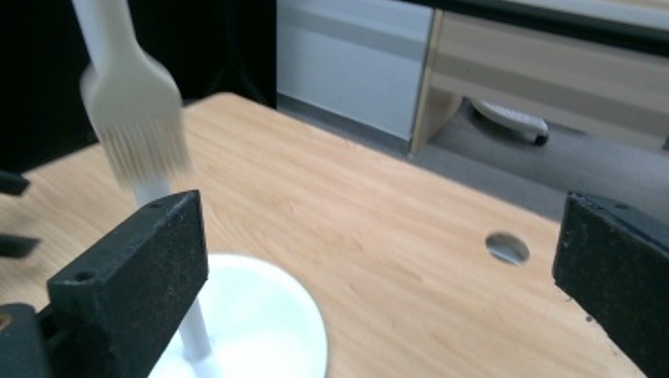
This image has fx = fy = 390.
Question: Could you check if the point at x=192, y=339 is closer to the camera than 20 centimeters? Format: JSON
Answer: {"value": false}

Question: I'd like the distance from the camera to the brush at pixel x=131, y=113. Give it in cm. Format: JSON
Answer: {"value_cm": 18.0}

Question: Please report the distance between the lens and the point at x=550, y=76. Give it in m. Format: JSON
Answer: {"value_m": 1.291}

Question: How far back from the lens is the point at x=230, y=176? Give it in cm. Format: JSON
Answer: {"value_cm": 53.0}

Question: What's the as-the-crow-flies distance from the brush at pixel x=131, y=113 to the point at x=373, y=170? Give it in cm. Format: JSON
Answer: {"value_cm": 40.3}

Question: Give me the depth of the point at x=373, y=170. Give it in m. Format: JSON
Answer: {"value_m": 0.555}

